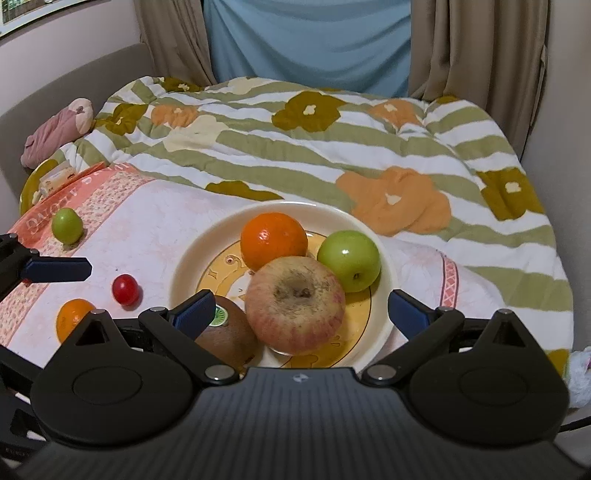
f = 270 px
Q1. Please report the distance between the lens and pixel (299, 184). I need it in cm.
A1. 65.3 cm

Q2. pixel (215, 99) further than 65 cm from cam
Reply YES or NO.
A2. YES

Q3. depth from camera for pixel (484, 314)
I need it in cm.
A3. 20.9 cm

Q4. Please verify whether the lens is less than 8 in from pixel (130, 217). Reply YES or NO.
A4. NO

